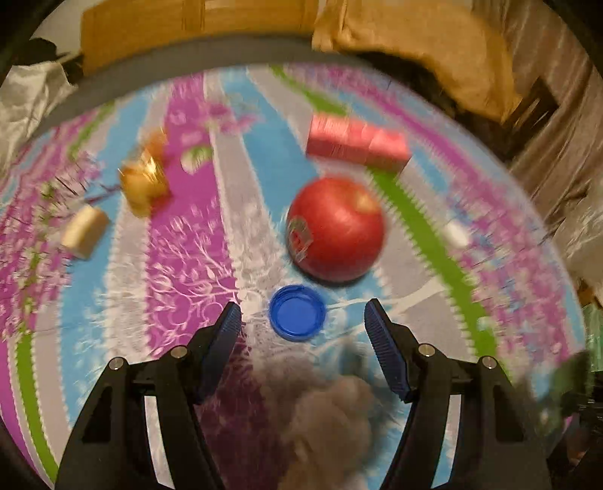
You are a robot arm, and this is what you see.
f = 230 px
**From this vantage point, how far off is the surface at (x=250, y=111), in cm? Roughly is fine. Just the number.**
32

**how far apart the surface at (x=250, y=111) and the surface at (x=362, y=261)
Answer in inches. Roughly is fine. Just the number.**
12

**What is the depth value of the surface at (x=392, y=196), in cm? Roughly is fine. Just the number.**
25

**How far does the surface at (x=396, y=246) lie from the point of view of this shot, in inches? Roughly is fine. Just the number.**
8

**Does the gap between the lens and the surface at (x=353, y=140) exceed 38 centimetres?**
no

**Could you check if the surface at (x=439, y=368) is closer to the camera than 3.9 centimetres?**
no

